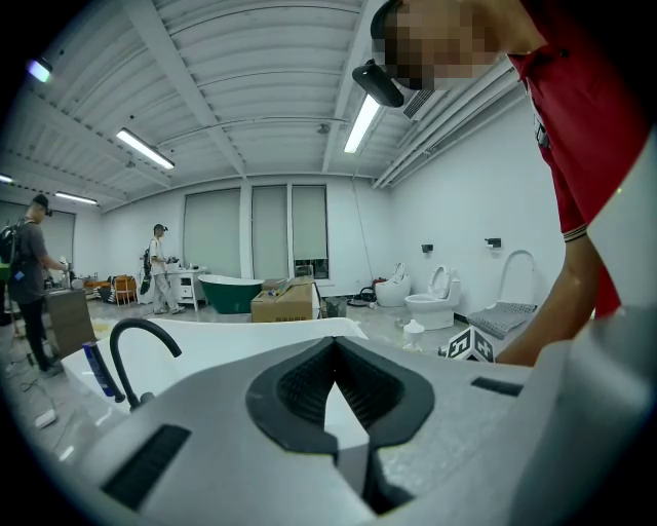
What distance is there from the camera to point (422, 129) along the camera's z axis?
1671 mm

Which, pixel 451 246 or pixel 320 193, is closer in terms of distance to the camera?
pixel 451 246

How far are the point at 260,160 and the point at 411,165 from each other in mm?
3200

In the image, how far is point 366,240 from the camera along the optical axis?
3.566 metres

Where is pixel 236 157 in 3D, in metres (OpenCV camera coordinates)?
(-1.851, -2.058, 2.440)

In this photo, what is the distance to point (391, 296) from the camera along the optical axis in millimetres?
2754

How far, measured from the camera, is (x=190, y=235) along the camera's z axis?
3.102 m

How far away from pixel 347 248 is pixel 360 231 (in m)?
0.509

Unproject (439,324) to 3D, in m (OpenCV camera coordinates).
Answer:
(1.477, 0.842, 1.764)

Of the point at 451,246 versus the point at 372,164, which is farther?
the point at 372,164

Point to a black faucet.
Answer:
(115, 354)

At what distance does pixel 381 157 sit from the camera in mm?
2877

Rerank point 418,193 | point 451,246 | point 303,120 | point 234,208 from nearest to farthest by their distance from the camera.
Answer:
point 303,120, point 451,246, point 418,193, point 234,208

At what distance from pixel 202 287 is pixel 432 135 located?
460.0 cm

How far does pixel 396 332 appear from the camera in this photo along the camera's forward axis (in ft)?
5.966

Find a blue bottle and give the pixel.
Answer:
[98,371]

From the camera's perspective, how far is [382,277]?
3.614 meters

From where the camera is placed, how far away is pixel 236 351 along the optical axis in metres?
0.789

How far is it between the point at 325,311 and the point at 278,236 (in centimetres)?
206.2

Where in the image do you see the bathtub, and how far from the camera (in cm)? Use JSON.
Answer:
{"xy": [237, 344], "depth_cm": 80.0}
